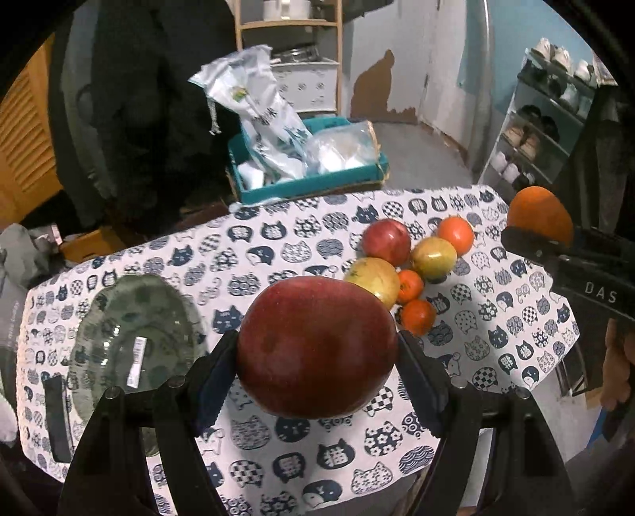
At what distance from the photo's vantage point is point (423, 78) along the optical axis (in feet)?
4.090

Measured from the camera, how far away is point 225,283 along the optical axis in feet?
0.972

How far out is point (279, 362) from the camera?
0.270ft

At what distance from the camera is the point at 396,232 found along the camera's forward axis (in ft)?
0.976

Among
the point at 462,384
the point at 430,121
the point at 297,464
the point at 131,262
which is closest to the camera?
the point at 462,384

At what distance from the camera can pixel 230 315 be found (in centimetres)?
27.5

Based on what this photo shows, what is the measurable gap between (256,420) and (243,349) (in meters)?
0.173

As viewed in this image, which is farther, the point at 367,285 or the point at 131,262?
the point at 131,262

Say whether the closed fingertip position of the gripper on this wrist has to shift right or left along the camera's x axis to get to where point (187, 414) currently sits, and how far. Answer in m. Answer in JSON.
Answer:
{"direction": "left", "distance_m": 0.040}

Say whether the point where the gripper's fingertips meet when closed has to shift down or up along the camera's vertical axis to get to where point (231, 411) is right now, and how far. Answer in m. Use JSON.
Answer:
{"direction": "down", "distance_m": 0.116}

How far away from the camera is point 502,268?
348 mm

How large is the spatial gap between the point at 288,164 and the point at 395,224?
1.047 feet

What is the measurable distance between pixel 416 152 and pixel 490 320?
4.299ft

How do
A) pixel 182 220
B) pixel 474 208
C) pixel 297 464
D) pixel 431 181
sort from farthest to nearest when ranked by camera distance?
1. pixel 431 181
2. pixel 182 220
3. pixel 474 208
4. pixel 297 464

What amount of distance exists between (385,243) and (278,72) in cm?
58.1

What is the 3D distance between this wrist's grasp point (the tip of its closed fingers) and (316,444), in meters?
0.163

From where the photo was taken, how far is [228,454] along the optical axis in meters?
0.189

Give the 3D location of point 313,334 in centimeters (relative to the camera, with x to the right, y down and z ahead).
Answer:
(-0.1, 2.4, 8.5)

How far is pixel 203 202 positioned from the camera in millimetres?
743

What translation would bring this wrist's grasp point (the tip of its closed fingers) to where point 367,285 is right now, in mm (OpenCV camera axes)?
(56, -16, 130)

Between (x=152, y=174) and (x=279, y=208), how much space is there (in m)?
0.359

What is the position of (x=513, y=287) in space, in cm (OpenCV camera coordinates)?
(34.5, 3.5, 32.2)

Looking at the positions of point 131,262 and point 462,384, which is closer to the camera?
point 462,384

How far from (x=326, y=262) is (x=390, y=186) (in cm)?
87.5

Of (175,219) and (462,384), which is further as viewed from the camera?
(175,219)

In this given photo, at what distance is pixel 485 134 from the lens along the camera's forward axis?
1016 millimetres

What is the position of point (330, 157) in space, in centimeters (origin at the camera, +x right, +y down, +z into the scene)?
(3.3, -25.1, 51.6)
